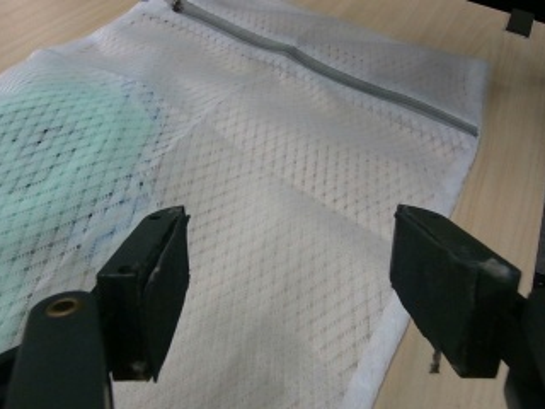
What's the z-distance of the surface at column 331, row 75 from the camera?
0.277 m.
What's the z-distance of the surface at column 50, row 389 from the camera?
0.046 m.
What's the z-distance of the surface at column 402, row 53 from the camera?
0.299 m.
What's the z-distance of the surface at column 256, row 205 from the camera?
0.199 m.
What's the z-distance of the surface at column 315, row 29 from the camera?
0.310 m.
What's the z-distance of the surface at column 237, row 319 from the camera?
0.162 m.
